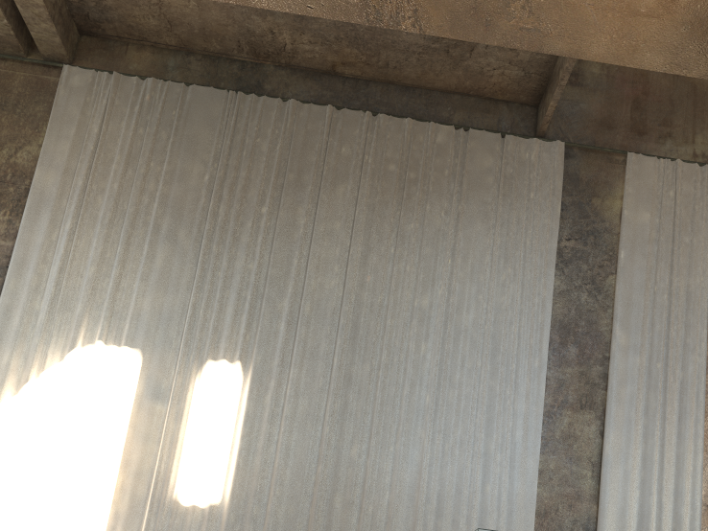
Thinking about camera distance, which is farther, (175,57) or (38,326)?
(175,57)

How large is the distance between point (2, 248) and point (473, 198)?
686cm

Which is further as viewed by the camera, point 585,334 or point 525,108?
point 525,108

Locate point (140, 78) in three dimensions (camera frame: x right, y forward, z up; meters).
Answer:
(-3.21, 13.61, 2.77)

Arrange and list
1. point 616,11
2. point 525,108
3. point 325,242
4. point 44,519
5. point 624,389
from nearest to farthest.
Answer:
point 616,11, point 44,519, point 624,389, point 325,242, point 525,108

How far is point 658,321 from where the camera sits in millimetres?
12165

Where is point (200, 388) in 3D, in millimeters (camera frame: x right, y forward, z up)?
(-2110, 11541, -1682)

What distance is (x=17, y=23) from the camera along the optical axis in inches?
528

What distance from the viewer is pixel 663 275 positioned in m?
12.5

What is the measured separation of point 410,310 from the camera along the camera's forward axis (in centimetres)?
1218

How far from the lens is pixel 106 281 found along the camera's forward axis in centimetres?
1221

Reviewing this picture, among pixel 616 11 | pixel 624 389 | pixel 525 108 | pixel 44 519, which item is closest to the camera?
pixel 616 11

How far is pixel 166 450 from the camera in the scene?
1121cm

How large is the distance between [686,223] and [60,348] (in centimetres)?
931

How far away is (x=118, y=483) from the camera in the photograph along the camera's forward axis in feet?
36.1

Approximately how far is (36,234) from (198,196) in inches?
91.3

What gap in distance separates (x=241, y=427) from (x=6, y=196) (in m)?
4.93

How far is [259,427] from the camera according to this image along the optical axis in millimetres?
11383

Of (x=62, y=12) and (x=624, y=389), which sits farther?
(x=62, y=12)

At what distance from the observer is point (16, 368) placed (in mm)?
11651

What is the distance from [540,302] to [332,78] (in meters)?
4.83

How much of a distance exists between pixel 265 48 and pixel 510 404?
6.55 metres

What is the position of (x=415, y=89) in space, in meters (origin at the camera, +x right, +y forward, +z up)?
(0.98, 13.84, 2.71)
